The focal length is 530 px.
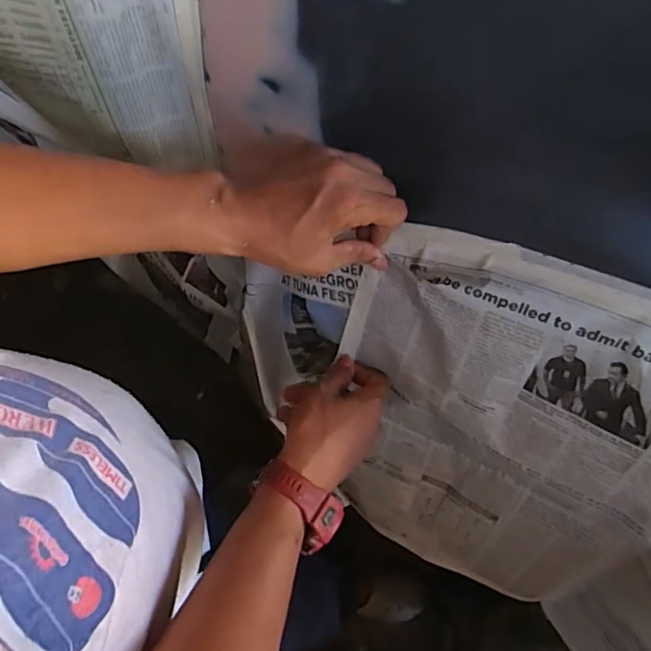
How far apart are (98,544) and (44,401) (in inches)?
3.73

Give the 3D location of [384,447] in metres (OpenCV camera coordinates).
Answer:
(0.070, 0.146, 0.627)

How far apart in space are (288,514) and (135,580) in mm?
117

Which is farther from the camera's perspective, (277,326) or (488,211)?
(277,326)

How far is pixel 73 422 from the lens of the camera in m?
0.332

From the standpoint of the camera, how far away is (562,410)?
0.416m

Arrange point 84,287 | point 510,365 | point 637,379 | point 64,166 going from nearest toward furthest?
point 64,166 < point 637,379 < point 510,365 < point 84,287

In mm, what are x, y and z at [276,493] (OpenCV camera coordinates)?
(-38, 129, 404)

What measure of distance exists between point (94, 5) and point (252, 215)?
0.196 metres

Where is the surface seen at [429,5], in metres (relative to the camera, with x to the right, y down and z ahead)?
(0.065, -0.201, 0.330)

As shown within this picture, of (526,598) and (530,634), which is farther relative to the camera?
(530,634)

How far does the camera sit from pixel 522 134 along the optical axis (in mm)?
357

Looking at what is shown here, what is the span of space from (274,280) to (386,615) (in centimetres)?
95.0

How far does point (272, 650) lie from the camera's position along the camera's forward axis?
0.342 metres

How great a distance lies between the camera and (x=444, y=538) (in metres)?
0.702

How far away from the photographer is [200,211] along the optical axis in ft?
1.229

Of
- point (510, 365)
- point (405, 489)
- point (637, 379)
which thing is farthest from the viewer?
point (405, 489)

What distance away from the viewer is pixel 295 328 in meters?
0.571

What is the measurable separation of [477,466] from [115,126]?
50.5 centimetres

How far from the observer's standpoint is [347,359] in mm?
518

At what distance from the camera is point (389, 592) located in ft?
3.875

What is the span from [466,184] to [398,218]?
56mm

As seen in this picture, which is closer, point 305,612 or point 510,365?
point 510,365
